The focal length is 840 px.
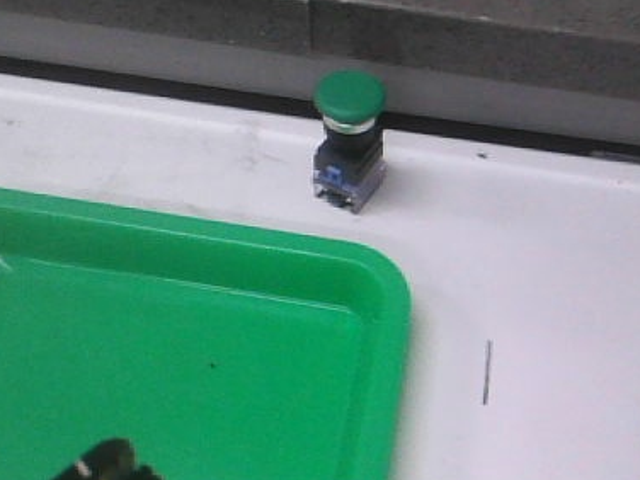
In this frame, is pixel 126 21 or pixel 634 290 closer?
pixel 634 290

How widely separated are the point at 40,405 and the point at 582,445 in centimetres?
26.1

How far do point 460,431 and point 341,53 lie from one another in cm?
22.8

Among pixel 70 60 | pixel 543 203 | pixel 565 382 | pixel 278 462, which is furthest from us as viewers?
pixel 70 60

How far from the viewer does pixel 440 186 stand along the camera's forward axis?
0.506 meters

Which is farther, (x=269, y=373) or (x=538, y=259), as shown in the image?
(x=538, y=259)

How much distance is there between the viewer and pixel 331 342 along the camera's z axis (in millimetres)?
432

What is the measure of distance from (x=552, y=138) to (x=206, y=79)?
8.83 inches

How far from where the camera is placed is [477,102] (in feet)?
1.693

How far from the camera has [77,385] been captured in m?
0.418

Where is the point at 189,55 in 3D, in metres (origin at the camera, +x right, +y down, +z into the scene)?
(-0.080, -0.114, 0.532)

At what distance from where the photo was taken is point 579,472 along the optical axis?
387 mm

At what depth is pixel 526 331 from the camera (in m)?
0.438

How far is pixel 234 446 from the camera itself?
1.300 feet

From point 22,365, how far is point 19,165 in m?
0.141

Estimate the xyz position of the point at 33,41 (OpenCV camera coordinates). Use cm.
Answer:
(-17.9, -12.4, 55.0)

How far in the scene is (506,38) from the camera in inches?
18.05

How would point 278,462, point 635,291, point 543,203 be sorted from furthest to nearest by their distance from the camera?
point 543,203
point 635,291
point 278,462

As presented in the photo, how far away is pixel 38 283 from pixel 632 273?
32.4 centimetres

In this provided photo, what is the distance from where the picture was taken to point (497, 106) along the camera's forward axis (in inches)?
20.30

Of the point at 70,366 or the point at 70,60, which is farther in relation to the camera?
the point at 70,60

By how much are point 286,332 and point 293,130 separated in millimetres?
155

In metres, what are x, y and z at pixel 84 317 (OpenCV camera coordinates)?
(-0.121, 0.040, 0.442)
